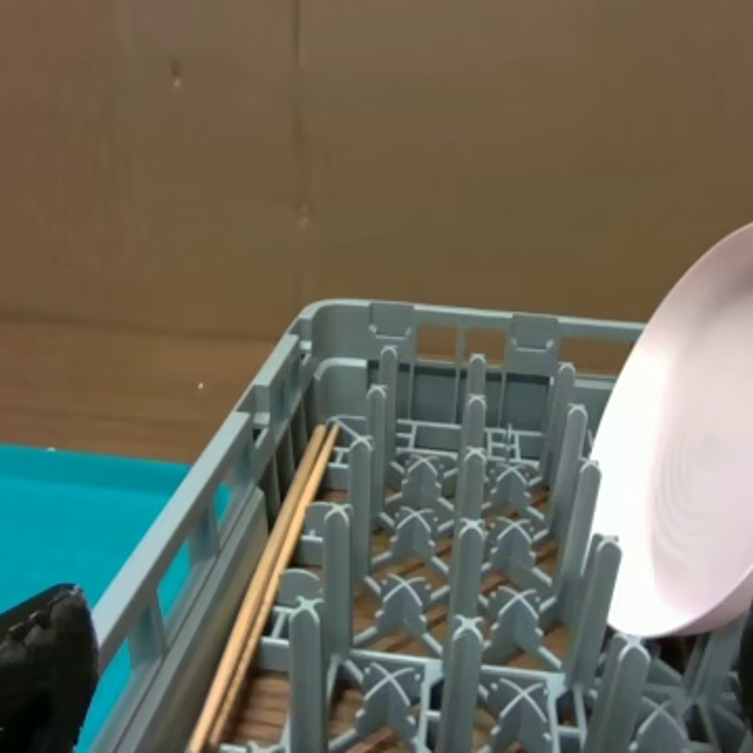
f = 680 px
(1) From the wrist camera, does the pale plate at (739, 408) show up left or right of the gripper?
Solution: Right
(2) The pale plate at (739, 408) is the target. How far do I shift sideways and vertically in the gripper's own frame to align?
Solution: 5.4 inches to the right, 2.4 inches down
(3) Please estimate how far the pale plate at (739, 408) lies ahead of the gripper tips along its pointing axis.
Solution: Around 7.2 inches
